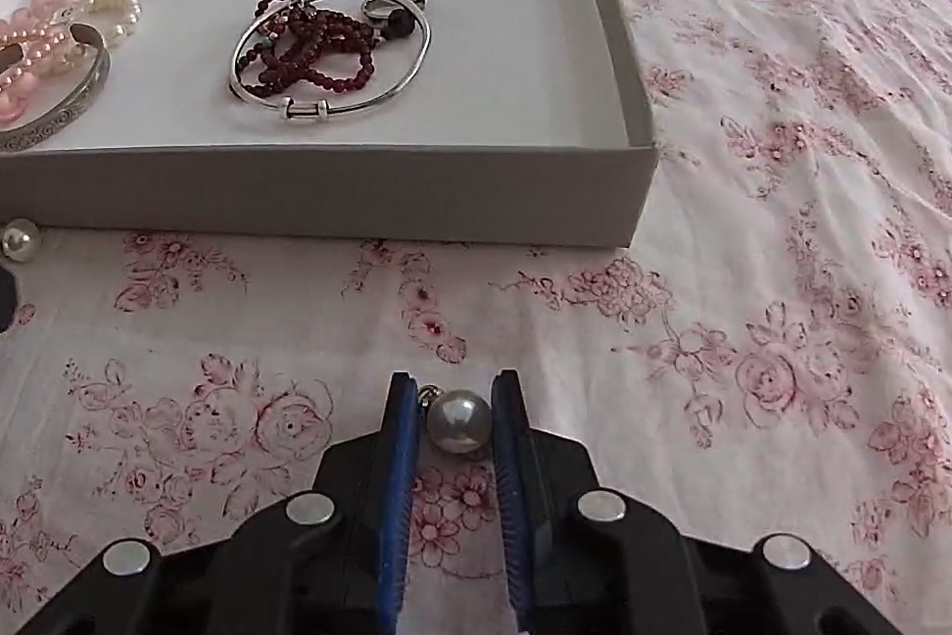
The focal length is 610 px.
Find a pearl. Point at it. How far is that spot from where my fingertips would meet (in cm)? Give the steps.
Where the fingertips would meet: pixel (459, 407), depth ≈ 12.9 cm
Pearl: pixel (459, 423), depth ≈ 11.8 cm
Ahead = object depth − fingertip depth = 11.8 − 12.9 = -1.1 cm
Right of the fingertips ≈ 0.0 cm
Down from the fingertips ≈ 0.0 cm
Distance = √(ahead² + right² + down²) = √((-1.1)² + 0.0² + 0.0²) = 1.1 cm
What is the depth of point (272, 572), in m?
0.06
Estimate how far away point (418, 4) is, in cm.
22.2
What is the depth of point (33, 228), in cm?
15.4
